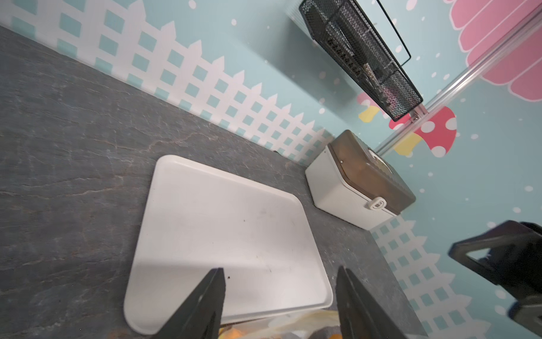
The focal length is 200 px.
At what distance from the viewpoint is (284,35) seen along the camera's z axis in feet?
1.68

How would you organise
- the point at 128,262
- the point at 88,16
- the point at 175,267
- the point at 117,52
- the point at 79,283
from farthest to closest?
the point at 117,52 > the point at 88,16 > the point at 175,267 > the point at 128,262 > the point at 79,283

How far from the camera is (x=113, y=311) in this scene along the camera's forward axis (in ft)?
0.74

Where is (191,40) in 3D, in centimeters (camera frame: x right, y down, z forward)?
(-18.6, -28.3, 47.2)

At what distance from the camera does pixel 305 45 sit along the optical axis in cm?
54.1

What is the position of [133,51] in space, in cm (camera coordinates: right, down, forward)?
(-31.1, -24.9, 46.0)

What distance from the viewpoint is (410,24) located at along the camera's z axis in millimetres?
555

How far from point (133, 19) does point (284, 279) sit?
0.58 meters

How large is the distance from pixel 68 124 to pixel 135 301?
0.28 metres

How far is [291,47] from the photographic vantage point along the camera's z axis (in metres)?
0.54

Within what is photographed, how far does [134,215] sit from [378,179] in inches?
23.11

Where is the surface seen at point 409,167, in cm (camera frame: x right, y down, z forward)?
(56.7, -0.9, 79.5)

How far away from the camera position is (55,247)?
0.23 meters

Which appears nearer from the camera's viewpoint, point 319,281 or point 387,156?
point 319,281

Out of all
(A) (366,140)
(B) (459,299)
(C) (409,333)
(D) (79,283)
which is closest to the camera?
(D) (79,283)

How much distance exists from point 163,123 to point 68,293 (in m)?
0.32

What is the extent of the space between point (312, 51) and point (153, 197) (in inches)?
20.54

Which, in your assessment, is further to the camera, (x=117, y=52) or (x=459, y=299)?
(x=459, y=299)

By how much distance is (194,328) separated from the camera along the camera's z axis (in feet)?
0.22

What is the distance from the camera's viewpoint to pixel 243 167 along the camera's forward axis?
0.54 meters

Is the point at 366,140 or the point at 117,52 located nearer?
the point at 117,52

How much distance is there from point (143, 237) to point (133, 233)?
14 mm

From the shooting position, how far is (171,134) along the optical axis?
1.474 ft
